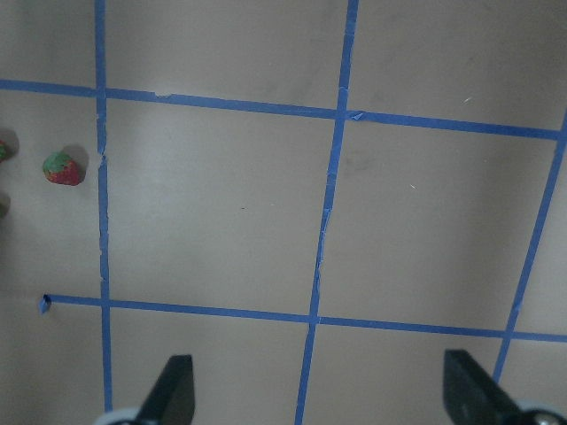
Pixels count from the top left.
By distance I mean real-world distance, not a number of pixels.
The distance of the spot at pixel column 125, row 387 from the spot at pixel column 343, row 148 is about 39.2 cm.
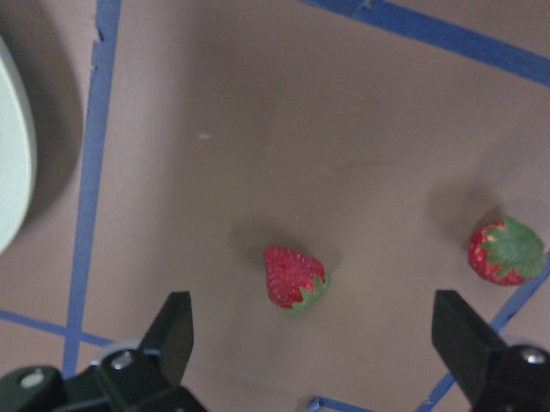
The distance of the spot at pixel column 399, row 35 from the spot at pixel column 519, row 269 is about 11.4 cm.
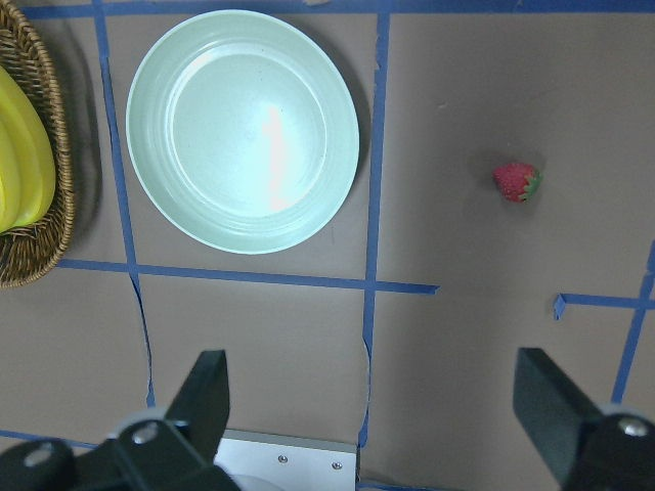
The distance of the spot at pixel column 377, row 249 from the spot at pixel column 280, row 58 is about 18.0 cm.
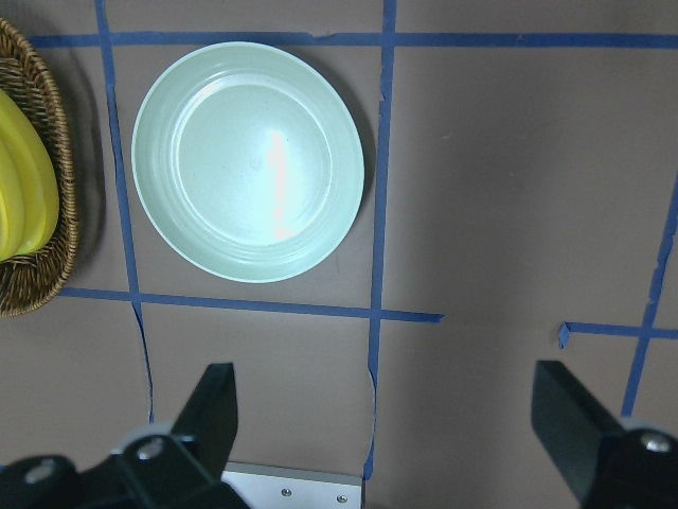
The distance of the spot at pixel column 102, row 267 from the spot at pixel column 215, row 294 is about 11.5 cm.
